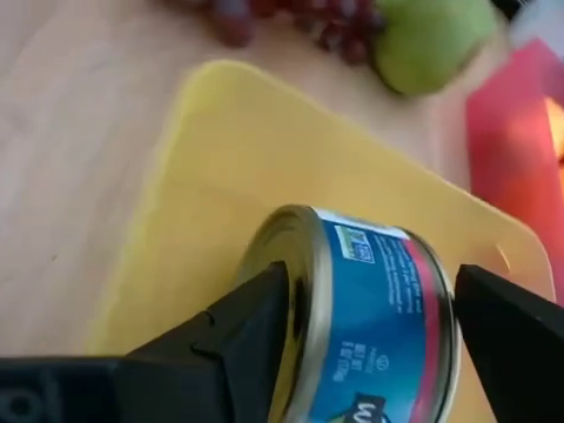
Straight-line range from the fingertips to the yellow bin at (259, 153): 10 cm.
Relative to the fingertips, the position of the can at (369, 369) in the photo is lower.
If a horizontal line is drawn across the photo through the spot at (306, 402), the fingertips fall above it.
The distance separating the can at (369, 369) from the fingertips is 3 cm.
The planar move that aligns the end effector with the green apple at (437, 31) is 5 cm right and 8 cm up.
